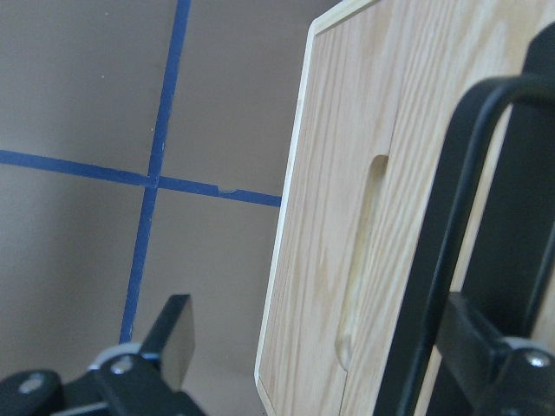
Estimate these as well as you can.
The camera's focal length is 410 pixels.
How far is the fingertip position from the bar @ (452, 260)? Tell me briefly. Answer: The gap between the jaw tips and the bar @ (452, 260) is about 5.9 centimeters.
